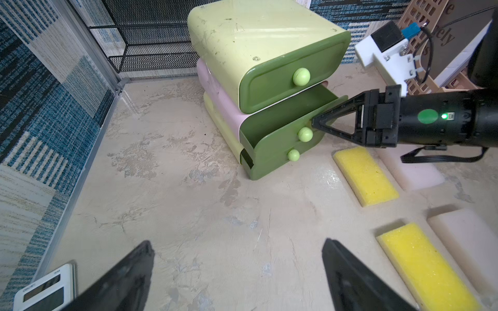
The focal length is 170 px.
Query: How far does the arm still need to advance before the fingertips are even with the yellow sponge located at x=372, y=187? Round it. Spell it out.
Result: twenty-one centimetres
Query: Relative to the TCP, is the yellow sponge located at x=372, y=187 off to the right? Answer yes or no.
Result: yes
